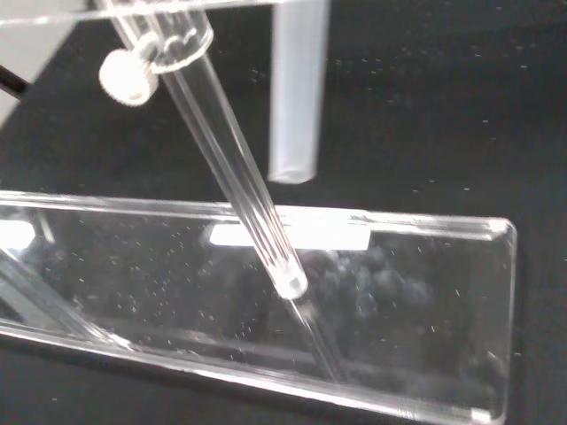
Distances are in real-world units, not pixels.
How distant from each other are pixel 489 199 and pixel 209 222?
153 mm

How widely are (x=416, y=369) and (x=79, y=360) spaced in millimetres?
169

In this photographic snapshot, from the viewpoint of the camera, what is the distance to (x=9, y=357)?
0.295m

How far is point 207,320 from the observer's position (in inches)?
10.80

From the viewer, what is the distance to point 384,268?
0.264m

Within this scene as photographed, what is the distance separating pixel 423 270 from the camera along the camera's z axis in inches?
10.14

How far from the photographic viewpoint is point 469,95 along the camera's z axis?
32.6 centimetres

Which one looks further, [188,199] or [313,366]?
[188,199]

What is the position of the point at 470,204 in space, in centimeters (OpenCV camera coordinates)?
(9.3, -0.4, 27.4)

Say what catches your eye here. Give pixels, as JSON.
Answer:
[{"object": "frosted stem", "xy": [296, 97]}, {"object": "clear support rod", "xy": [236, 167]}]

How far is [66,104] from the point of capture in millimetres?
445

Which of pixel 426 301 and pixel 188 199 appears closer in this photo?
pixel 426 301

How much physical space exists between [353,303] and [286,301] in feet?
0.111

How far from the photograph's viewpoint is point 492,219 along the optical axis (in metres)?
0.265

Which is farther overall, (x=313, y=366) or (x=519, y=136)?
(x=519, y=136)

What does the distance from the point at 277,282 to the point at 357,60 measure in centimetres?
18.7

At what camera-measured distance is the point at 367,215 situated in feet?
0.942

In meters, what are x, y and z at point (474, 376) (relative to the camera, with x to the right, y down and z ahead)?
(0.076, 0.066, 0.221)
